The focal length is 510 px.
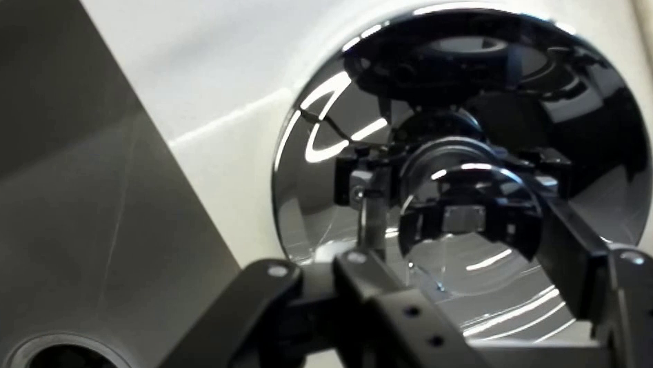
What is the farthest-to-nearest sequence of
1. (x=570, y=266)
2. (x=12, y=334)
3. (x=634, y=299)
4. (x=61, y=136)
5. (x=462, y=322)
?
(x=12, y=334) → (x=61, y=136) → (x=462, y=322) → (x=570, y=266) → (x=634, y=299)

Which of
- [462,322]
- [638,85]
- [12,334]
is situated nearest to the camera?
[638,85]

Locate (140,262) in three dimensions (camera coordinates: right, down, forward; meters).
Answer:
(-0.141, 0.060, 0.398)

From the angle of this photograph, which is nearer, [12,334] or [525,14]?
[525,14]

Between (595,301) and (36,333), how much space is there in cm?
44.2

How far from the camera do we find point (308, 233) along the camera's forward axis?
0.606 ft

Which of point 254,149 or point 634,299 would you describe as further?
point 254,149

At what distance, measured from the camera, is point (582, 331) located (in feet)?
0.636

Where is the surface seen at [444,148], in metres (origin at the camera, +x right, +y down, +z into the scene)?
(0.038, -0.012, 0.161)

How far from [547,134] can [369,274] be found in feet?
0.286

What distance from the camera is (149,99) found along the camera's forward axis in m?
0.183

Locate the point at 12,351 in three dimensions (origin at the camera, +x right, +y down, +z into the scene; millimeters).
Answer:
(-260, 139, 444)

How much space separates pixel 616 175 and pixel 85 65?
326mm

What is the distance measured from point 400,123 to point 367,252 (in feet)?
0.181

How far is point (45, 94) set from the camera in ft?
1.184

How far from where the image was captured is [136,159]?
368mm

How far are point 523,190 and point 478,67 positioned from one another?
0.135 ft

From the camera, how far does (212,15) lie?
0.560 feet

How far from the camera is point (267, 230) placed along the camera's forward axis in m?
0.195

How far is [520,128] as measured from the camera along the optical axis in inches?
6.42

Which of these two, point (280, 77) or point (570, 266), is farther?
point (280, 77)

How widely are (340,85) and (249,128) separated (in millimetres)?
39

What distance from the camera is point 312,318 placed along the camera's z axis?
11.7 centimetres
